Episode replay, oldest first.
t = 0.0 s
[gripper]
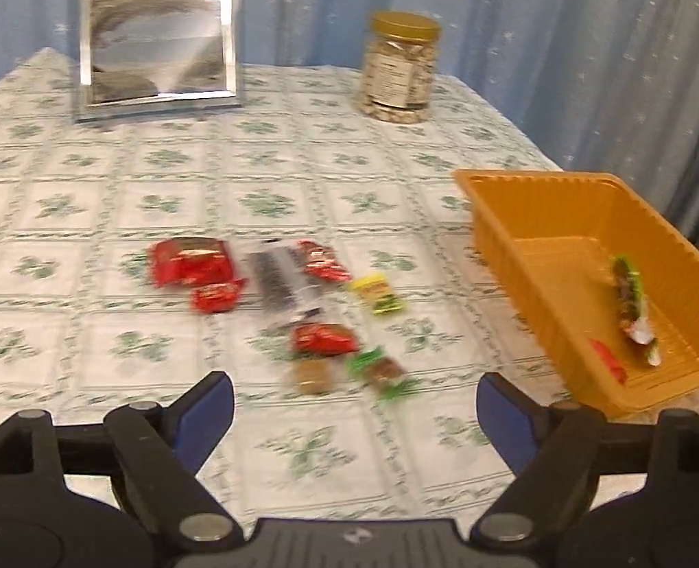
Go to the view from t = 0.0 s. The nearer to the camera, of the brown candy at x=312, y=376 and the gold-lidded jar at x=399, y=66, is the brown candy.
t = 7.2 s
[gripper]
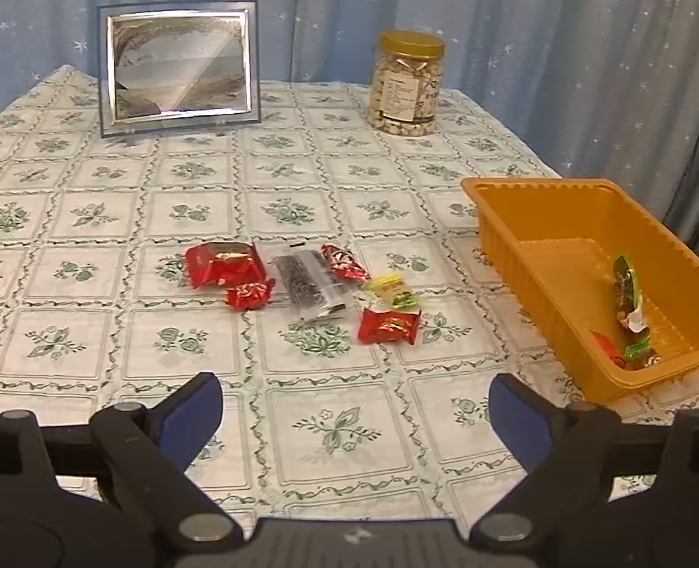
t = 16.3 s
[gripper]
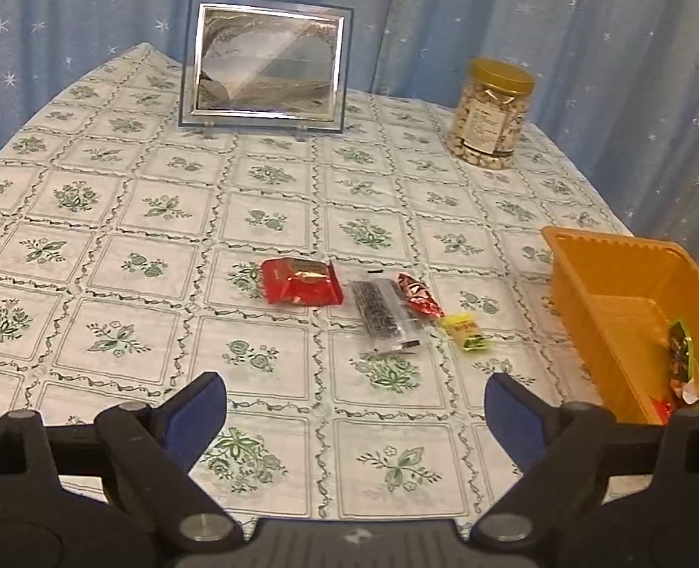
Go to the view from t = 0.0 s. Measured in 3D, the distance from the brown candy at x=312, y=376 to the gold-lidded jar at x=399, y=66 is 46.5cm.
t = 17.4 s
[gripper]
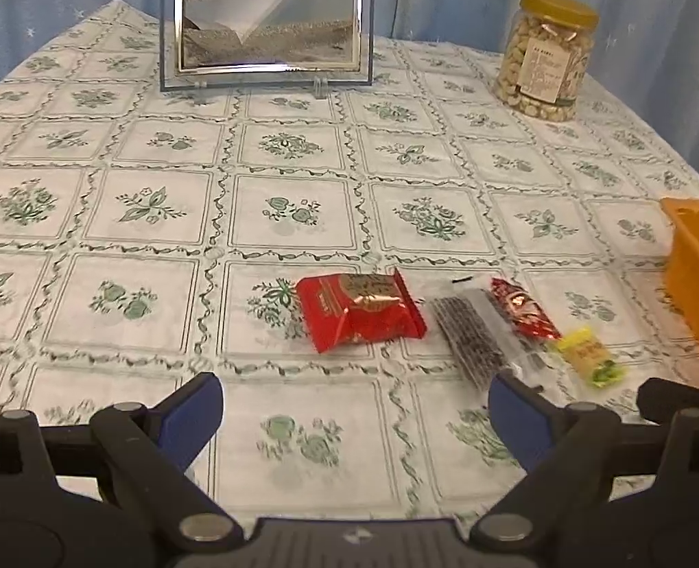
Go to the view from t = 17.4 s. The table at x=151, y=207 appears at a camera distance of 34.0cm.
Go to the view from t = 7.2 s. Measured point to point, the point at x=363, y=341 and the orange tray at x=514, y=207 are 23.7cm apart.
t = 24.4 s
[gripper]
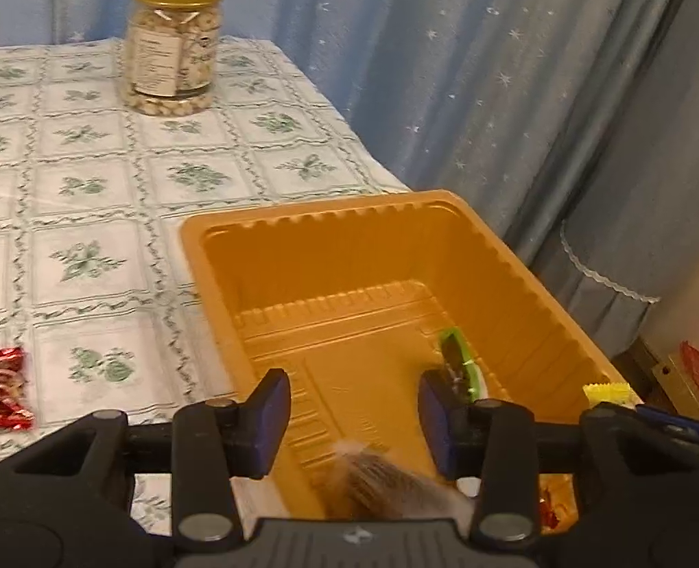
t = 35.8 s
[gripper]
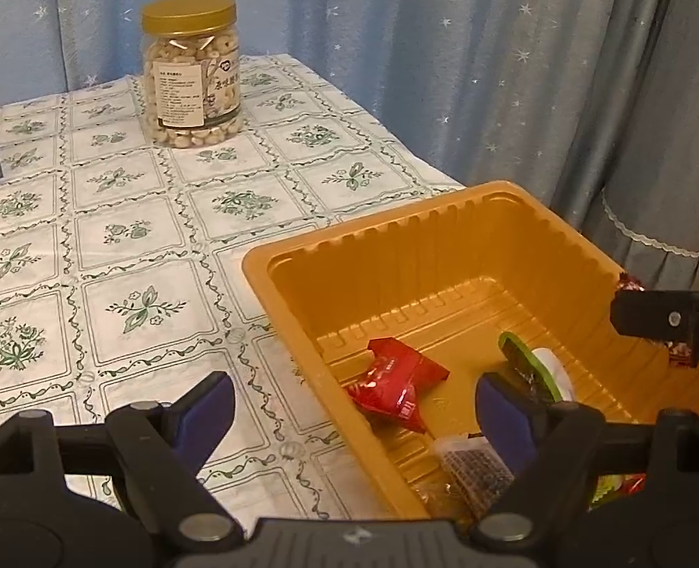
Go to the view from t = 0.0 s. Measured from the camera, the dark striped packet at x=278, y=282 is 37.4cm away.
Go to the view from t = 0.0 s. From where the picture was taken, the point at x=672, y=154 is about 116.7cm away.
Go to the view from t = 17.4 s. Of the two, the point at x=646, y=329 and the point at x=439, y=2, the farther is the point at x=439, y=2.
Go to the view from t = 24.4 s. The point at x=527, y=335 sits 32.9cm from the camera.
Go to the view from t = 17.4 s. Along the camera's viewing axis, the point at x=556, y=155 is 48.1cm out.
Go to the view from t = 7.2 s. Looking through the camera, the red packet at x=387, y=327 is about 39.0cm away.
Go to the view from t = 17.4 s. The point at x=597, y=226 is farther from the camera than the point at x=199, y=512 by 33.8cm.
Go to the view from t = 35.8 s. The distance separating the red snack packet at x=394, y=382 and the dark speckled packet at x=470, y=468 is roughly 6.2cm.
